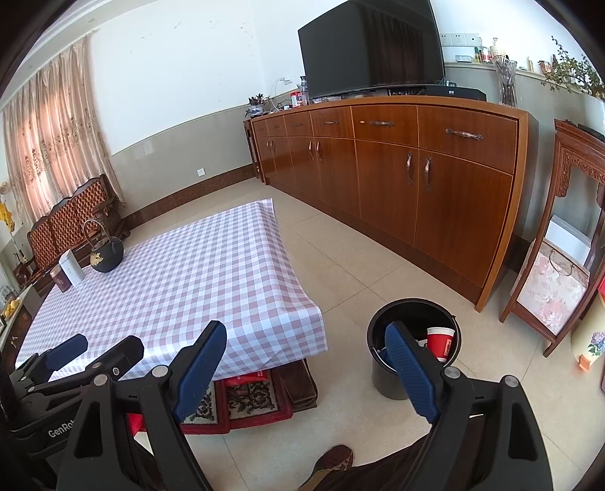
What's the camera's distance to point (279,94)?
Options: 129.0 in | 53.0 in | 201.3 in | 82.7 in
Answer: 82.7 in
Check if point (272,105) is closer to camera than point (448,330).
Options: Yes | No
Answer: No
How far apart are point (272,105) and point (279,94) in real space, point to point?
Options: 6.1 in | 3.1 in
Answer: 6.1 in
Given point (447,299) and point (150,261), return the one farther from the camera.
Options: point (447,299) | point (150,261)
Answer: point (447,299)
